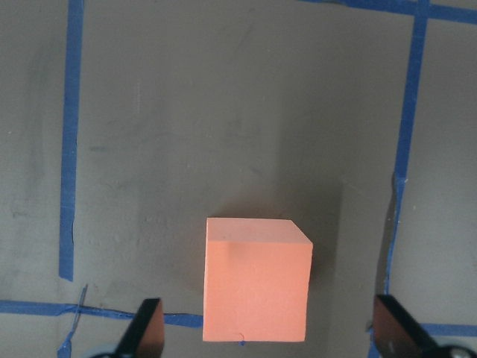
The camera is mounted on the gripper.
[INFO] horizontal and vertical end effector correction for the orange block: left 2 millimeters, up 11 millimeters
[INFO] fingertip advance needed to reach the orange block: 35 millimeters
